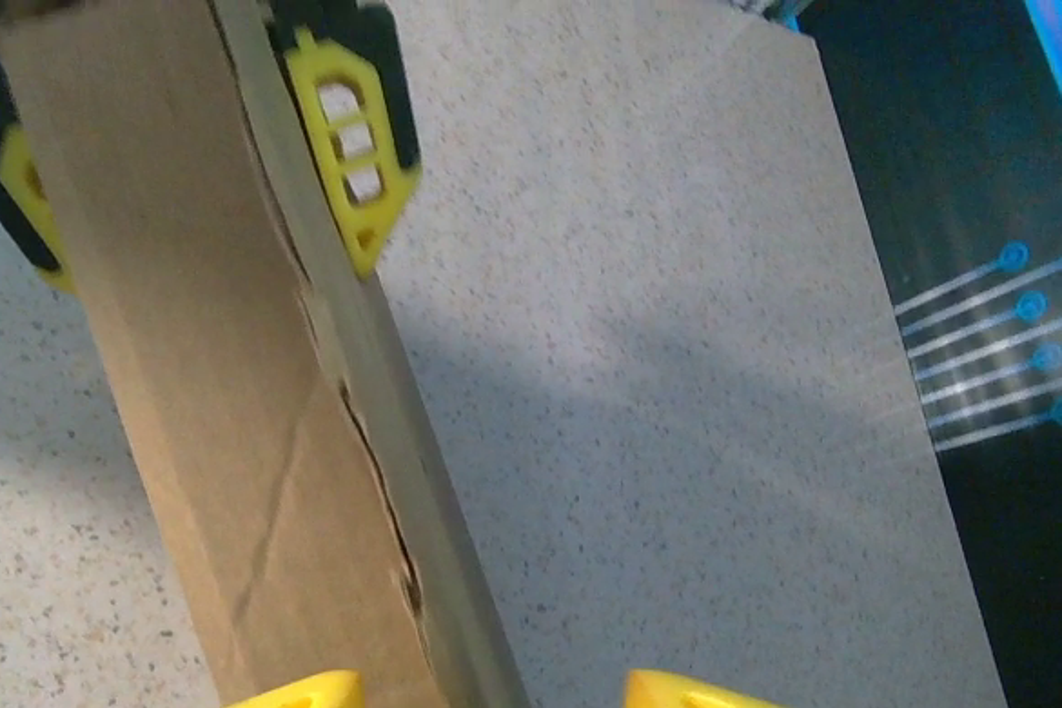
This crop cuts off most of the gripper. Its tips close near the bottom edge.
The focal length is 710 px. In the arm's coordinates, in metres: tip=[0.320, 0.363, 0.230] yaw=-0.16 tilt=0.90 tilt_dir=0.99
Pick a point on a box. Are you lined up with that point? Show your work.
Box: at (211, 402)
Spot straight below the gripper: (399, 705)
Gap right in the picture ≈ -0.038 m
Gap up in the picture ≈ 0.051 m
Picture right, in the arm's axes = (cos(yaw), sin(yaw)) = (cos(-0.16), sin(-0.16)) = (0.987, -0.159)
Picture up, in the arm's axes = (-sin(yaw), cos(yaw)) = (0.159, 0.987)
Move = gap right · picture right + gap up · picture up = -0.038 · (0.987, -0.159) + 0.051 · (0.159, 0.987) = (-0.029, 0.056) m
New position = tip + move = (0.320, 0.363) + (-0.029, 0.056) = (0.291, 0.419) m
Distance to move = √((-0.029)² + 0.056²) = 0.063 m
Lined up (within 0.02 m)? 0.063 ≥ 0.02, so no
